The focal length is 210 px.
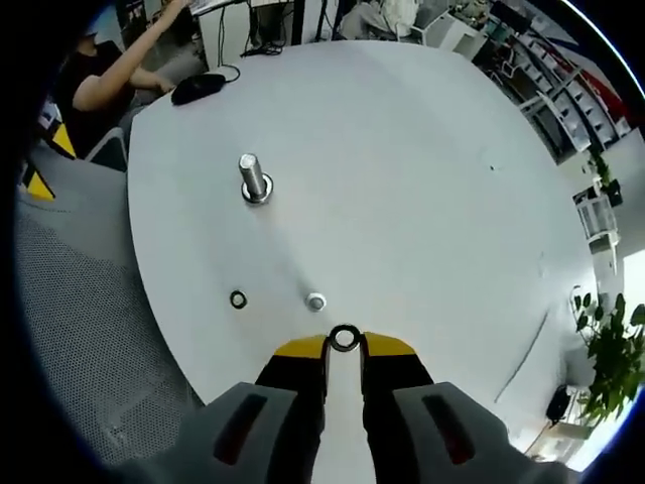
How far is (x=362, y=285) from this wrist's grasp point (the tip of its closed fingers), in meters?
0.098

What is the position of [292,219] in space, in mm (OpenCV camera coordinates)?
(-46, -25, 231)

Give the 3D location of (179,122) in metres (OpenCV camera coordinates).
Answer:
(-0.261, -0.201, 0.243)

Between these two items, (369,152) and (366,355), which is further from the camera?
(369,152)

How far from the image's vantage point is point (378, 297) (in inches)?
8.79

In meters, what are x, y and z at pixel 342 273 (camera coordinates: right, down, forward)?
(0.008, 0.034, 0.224)

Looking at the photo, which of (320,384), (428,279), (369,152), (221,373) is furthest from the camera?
(369,152)

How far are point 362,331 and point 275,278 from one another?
0.107 meters

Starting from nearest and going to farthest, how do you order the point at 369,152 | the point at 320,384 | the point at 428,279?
the point at 320,384 → the point at 428,279 → the point at 369,152

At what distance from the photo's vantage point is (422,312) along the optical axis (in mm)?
226

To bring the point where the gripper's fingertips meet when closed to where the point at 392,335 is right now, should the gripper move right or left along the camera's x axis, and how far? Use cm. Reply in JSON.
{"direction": "right", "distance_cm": 5.3}

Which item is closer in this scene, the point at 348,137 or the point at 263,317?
the point at 263,317

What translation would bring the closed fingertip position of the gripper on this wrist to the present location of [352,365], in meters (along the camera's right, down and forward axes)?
(0.008, 0.078, 0.073)

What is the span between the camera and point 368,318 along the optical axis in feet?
0.709

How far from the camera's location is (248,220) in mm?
223

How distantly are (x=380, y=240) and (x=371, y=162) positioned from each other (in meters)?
0.107

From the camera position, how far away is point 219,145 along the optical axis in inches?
9.51

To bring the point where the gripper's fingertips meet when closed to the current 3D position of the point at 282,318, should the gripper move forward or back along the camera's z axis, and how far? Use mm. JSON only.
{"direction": "forward", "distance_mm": 76}

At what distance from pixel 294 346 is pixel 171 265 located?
20.1 centimetres

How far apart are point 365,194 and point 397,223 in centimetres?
5.3

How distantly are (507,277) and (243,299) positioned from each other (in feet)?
1.261

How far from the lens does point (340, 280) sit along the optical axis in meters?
0.222

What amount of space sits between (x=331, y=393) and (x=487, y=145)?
0.523 metres

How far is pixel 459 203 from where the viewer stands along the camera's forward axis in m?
0.275

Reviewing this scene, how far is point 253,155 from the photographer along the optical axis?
16.8 centimetres

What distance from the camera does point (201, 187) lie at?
0.224 meters

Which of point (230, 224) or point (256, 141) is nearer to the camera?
point (230, 224)
